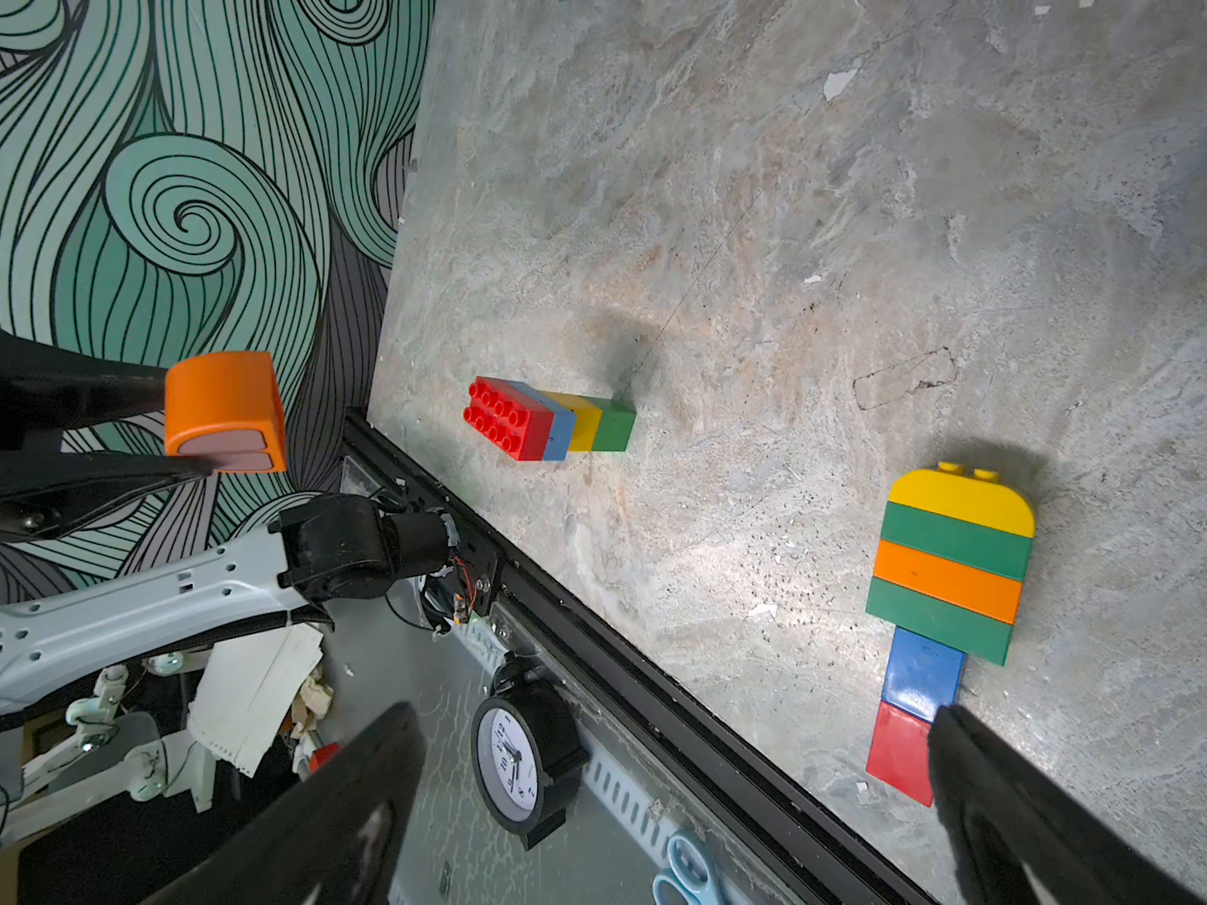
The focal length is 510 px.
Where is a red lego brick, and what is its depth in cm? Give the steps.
Position in the image: (898, 765)
Edges: (897, 790), (914, 715)
Size in pixels = √((914 - 897)² + (790 - 715)²) = 77 px
Physical size ≈ 3.8 cm
Depth = focal length × physical size / size in pixels = 510 × 3.8 / 77 = 25.2 cm
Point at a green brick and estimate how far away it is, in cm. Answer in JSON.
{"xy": [963, 630], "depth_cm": 24.4}
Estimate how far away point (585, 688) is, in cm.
43.9
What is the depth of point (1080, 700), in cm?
24.2
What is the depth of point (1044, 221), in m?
0.25
